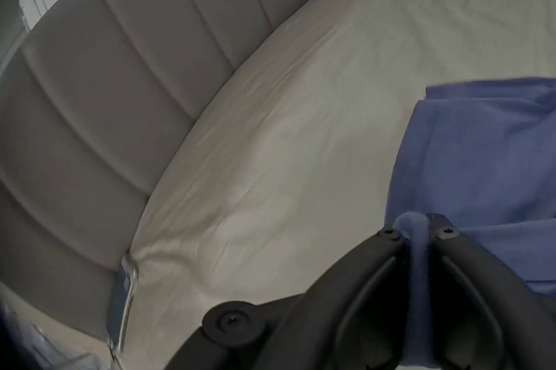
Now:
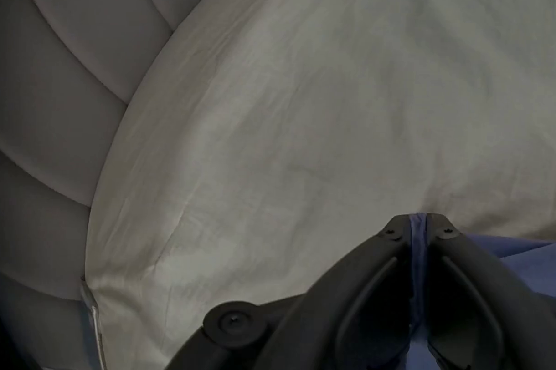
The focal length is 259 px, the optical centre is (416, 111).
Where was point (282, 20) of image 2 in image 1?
[329, 65]
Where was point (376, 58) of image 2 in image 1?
[396, 88]
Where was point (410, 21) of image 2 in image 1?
[419, 63]
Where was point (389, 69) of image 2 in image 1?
[404, 94]
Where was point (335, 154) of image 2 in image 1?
[368, 145]
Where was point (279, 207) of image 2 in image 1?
[328, 179]
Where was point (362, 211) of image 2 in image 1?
[384, 177]
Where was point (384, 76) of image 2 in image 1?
[401, 98]
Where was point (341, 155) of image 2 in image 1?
[372, 145]
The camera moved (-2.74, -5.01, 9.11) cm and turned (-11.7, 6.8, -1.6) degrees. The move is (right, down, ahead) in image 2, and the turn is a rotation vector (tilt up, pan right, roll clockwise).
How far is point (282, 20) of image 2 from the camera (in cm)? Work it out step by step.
Same point in image 1: (329, 65)
Lens distortion: too large to triangulate
Depth by eye ≈ 25.1 cm
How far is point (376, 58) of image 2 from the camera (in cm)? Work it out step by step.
Same point in image 1: (396, 88)
Lens distortion: small
Without the rotation = (396, 88) rotated by (11.7, -6.8, 1.6) degrees = (365, 31)
Disparity in y = 31 - 58 = -27 px
Pixels from centre = 31 - 111 = -80 px
Depth = (focal length × move down - pixels from centre × move ahead) / disparity = (259 × (-5.01) - (-80) × 9.11) / (-27) = (-1297.59 - (-728.8)) / (-27) = -568.79 / (-27) = 21.1 cm
